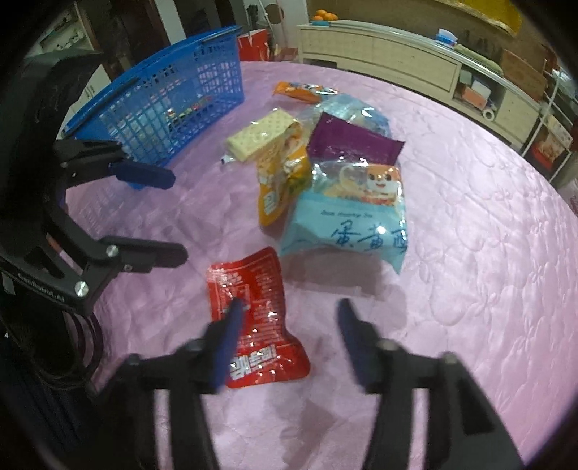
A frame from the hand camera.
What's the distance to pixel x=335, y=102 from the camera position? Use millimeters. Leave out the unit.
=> 195
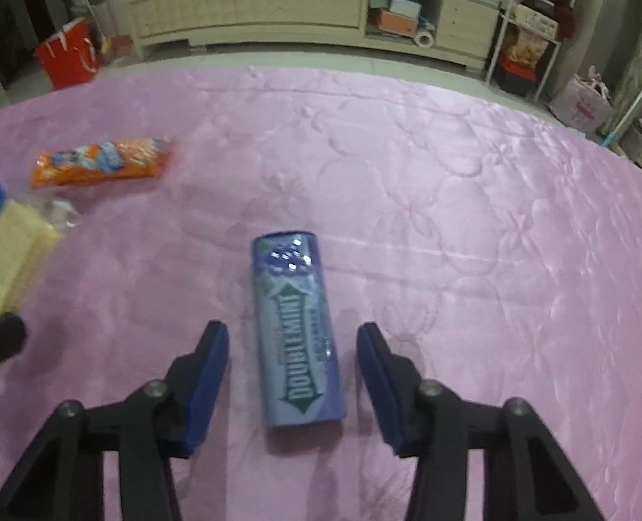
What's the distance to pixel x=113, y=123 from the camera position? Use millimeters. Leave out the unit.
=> 207
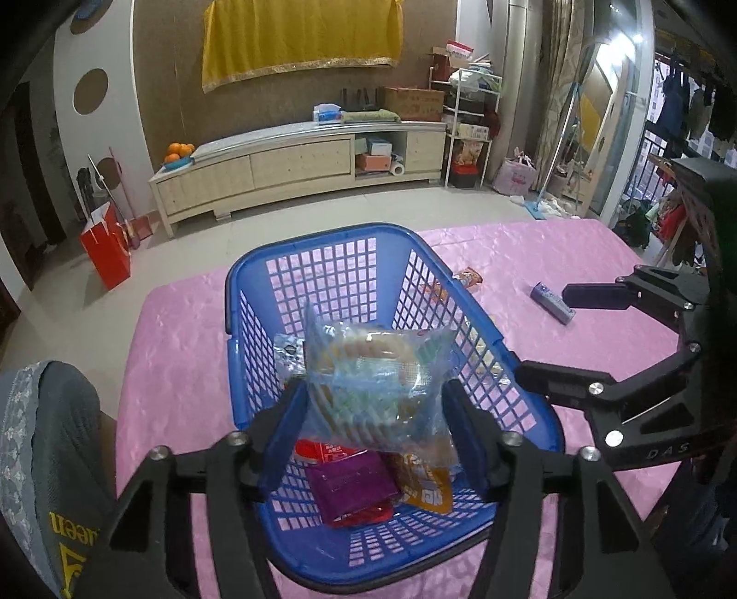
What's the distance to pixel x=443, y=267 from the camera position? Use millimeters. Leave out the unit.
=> 233
